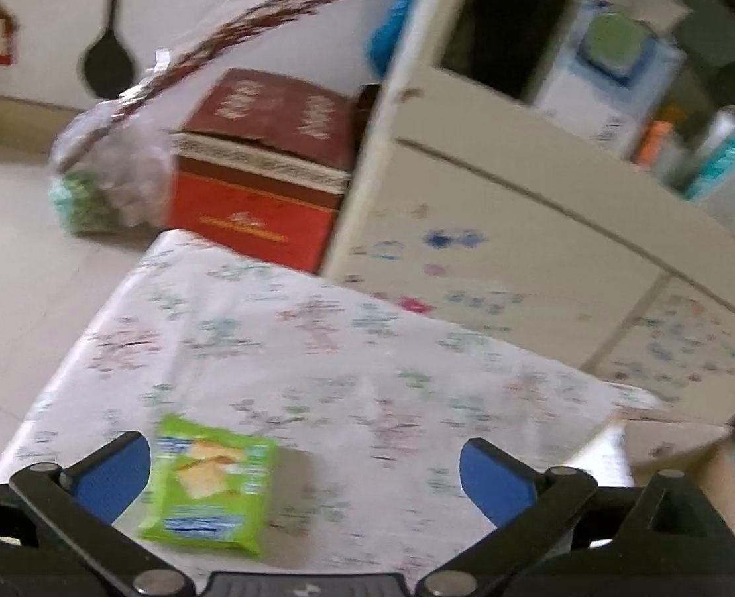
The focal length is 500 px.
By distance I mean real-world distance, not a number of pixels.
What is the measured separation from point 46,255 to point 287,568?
675 mm

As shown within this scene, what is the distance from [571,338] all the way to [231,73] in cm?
59.1

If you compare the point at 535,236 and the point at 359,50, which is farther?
the point at 359,50

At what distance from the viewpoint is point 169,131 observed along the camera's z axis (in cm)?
71.0

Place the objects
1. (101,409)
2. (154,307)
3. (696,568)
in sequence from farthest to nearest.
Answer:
(154,307)
(101,409)
(696,568)

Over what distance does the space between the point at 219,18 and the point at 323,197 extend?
352 mm

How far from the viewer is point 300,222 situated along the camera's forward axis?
587 mm

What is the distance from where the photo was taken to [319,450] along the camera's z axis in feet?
0.977

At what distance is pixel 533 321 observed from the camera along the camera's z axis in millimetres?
415

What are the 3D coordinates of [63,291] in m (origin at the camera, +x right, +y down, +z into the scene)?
(-0.448, -0.016, 0.634)

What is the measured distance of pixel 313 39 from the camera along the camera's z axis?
26.73 inches

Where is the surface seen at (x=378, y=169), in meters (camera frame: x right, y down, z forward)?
(0.009, -0.093, 0.350)

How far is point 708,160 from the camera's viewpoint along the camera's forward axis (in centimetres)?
31.9

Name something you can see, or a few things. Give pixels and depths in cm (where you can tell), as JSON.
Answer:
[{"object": "floral tablecloth", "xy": [323, 348], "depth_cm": 36.0}, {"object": "green cracker packet", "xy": [211, 491], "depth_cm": 24.2}, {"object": "clear plastic bag", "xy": [105, 169]}, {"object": "red gift carton", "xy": [270, 163], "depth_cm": 53.6}, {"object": "cream cabinet", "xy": [489, 216], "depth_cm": 35.9}]

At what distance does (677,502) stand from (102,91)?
0.984 meters

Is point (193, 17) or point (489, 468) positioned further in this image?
point (193, 17)

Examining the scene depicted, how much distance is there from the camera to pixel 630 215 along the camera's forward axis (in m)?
0.339

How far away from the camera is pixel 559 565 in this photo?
62 millimetres
